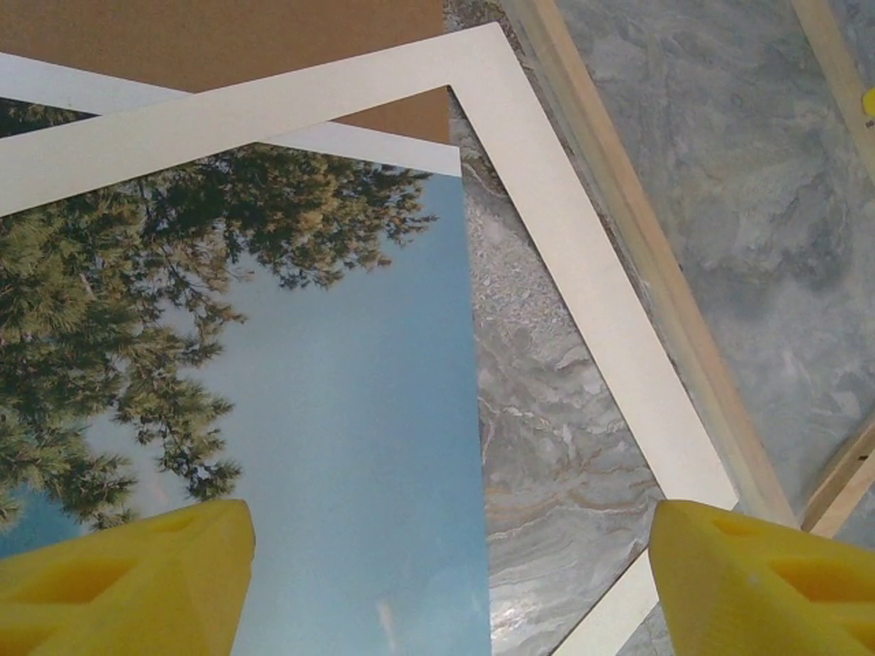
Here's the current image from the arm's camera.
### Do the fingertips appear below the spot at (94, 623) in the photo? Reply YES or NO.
NO

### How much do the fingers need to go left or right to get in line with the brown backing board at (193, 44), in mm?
105 mm left

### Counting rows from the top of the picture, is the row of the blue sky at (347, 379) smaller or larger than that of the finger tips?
smaller

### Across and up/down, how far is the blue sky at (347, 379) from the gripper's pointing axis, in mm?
42 mm left, 40 mm down

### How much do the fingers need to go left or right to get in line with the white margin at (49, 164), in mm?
139 mm left

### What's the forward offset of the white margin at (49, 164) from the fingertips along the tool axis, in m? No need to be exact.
0.12 m

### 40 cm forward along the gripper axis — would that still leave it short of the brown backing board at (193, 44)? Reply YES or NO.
NO

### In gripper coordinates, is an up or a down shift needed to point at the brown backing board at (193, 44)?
up

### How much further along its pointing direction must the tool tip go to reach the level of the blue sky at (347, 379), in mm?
118 mm

